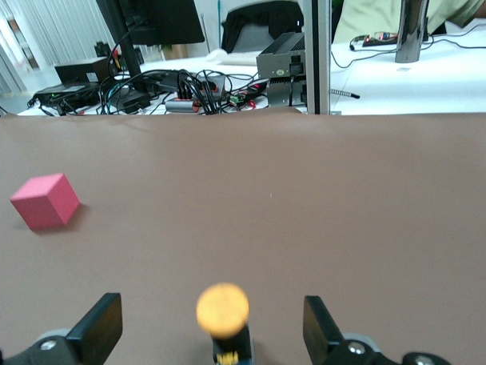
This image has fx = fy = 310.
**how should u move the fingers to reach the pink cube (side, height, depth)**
left 10.2 inches, up 1.1 inches, forward 11.2 inches

